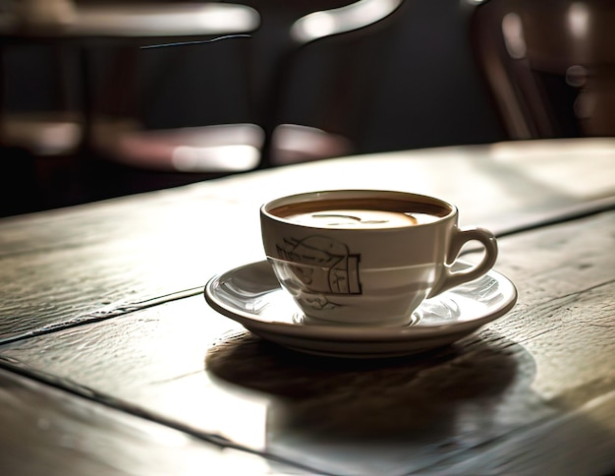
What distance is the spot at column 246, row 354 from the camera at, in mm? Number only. 721
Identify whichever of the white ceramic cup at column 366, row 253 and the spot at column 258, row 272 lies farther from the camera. spot at column 258, row 272
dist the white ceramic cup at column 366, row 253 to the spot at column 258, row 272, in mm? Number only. 128
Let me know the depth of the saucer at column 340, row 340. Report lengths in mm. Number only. 686
